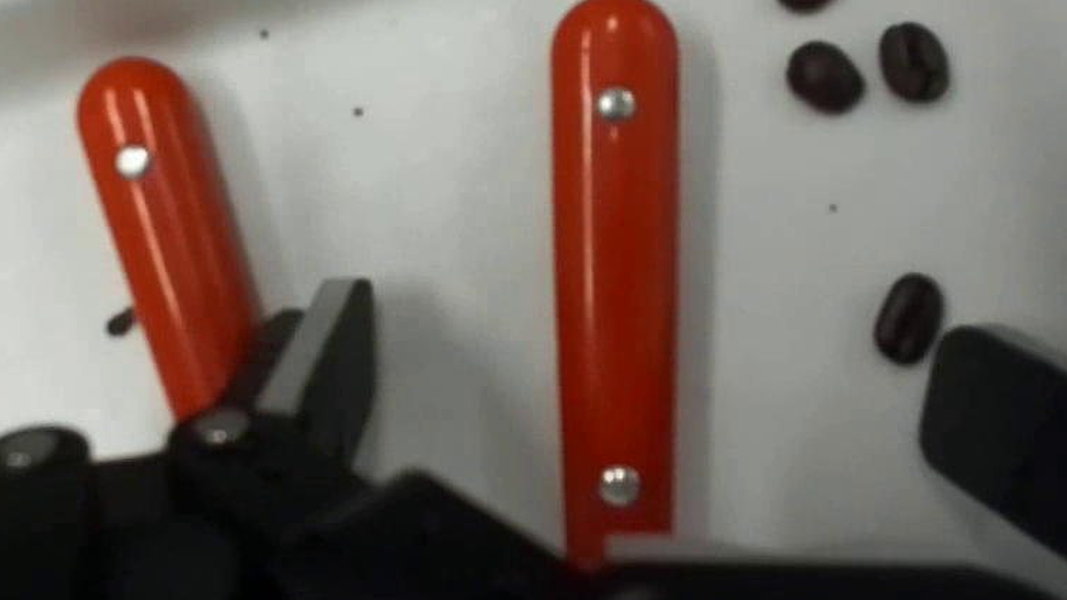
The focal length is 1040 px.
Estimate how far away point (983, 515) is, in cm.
13.8
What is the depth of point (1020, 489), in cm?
13.6
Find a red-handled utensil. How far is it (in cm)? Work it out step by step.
Pixel: (616, 37)
Endpoints: (556, 280), (675, 280)
Span in the image = 675 - 556 = 119 px
Actual span ≈ 1.6 cm
Distance from the camera = focal length × actual span / span in the image = 1040 × 1.6 / 119 = 14.0 cm
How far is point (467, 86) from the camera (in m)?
0.15
